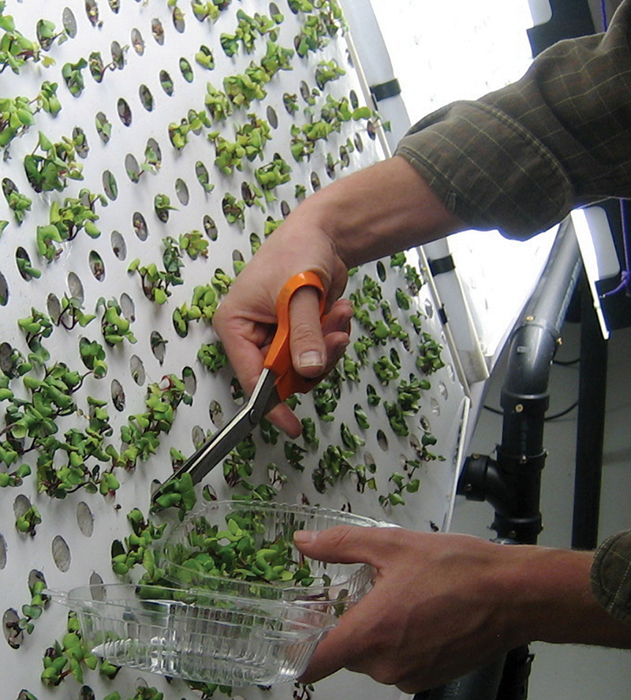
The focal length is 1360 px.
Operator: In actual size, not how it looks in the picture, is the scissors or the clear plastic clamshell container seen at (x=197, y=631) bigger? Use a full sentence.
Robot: Physically, out of the clear plastic clamshell container seen at (x=197, y=631) and the scissors, the larger is the scissors.
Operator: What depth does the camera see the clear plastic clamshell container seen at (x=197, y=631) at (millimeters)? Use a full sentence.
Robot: Judging by eye, the clear plastic clamshell container seen at (x=197, y=631) is 870 millimeters from the camera.
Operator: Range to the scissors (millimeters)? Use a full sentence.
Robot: The camera is separated from the scissors by 1038 millimeters.
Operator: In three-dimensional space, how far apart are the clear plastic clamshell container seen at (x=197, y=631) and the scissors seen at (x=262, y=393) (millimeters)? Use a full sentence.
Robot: The 3D distance between the clear plastic clamshell container seen at (x=197, y=631) and the scissors seen at (x=262, y=393) comes to 226 millimeters.
